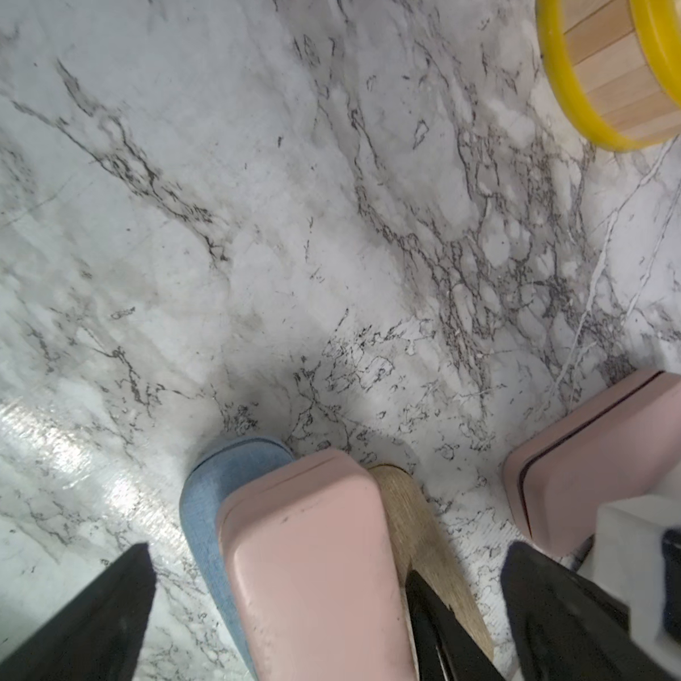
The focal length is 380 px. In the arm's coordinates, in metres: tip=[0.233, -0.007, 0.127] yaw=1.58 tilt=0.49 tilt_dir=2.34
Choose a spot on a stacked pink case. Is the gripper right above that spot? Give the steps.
Stacked pink case: pixel (312, 560)
Going straight down, the gripper lands at: (239, 417)
Gap right in the picture ≈ 0.016 m
Gap up in the picture ≈ -0.038 m
Picture right, in the arm's axes = (cos(yaw), sin(yaw)) = (cos(1.58), sin(1.58)) = (-0.009, 1.000)
Picture up, in the arm's axes = (-sin(yaw), cos(yaw)) = (-1.000, -0.009)
Move = gap right · picture right + gap up · picture up = 0.016 · (-0.009, 1.000) + (-0.038) · (-1.000, -0.009) = (0.038, 0.016) m
Goal = tip + move = (0.233, -0.007) + (0.038, 0.016) = (0.271, 0.009) m
Length of the move = √(0.038² + 0.016²) = 0.041 m
Lined up (within 0.02 m)? 0.041 ≥ 0.02, so no
